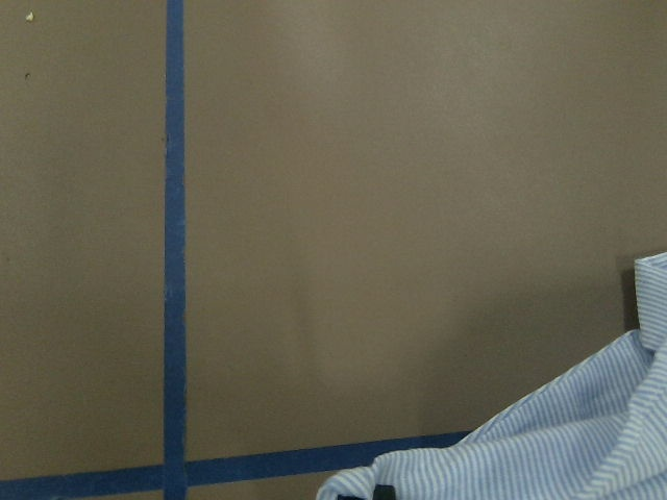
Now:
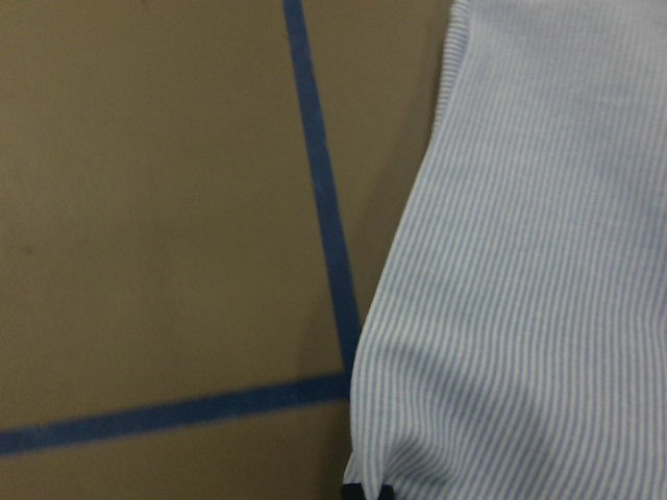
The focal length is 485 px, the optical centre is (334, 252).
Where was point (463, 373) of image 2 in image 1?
out of view
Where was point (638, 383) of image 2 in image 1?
out of view
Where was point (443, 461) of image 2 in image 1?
out of view
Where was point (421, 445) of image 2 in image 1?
out of view
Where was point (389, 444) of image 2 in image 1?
out of view
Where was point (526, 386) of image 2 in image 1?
out of view
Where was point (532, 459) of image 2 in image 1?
out of view
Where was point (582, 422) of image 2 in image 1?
out of view
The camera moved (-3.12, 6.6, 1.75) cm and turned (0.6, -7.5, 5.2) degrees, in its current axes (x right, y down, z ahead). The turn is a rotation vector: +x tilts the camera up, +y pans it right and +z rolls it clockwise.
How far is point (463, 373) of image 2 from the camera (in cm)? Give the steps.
Match in image 1: out of view, so can't triangulate
Depth by eye ≈ 17.4 cm
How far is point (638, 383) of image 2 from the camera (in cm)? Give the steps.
Match in image 1: out of view, so can't triangulate
Depth by eye ≈ 17.6 cm
